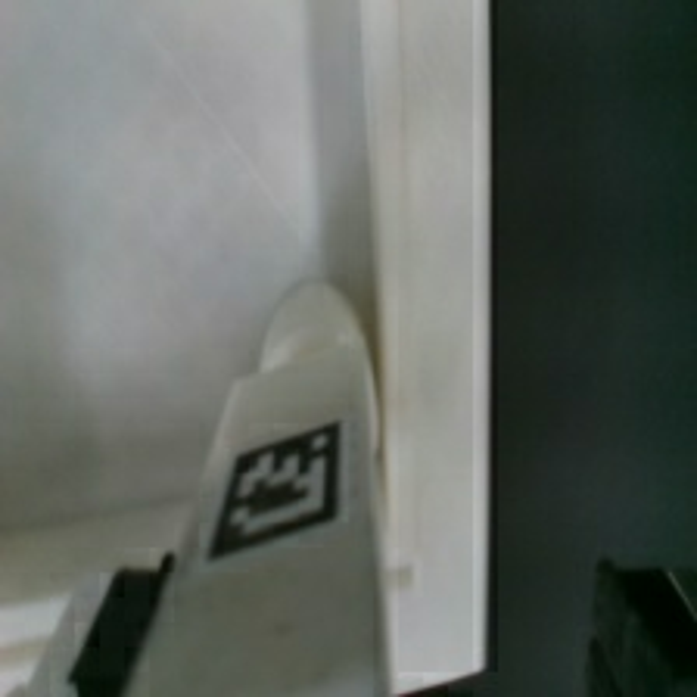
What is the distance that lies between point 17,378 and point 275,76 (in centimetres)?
9.2

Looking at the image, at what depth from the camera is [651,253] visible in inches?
6.02

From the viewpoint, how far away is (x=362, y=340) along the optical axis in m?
0.15

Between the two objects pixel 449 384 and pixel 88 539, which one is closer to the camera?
pixel 449 384

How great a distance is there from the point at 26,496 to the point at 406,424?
0.12 meters

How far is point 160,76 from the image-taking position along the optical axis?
0.13m

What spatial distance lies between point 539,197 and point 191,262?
0.10 metres

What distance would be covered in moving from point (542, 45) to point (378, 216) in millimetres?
60

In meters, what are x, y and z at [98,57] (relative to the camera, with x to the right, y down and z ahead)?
(-0.069, -0.043, 0.132)

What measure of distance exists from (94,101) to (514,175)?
0.12m

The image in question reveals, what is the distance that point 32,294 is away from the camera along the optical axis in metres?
0.14

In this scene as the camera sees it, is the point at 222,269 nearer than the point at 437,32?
No

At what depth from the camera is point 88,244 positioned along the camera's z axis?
141 mm

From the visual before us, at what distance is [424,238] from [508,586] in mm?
89

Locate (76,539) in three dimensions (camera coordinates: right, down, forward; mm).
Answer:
(-83, 33, 148)

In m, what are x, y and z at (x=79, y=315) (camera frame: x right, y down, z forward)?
(-0.080, -0.004, 0.144)

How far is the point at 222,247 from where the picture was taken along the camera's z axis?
0.14 meters

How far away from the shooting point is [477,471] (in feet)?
0.43

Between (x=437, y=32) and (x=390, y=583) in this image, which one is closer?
(x=437, y=32)

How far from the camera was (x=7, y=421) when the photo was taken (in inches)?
5.84

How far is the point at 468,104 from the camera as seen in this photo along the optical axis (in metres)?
0.11
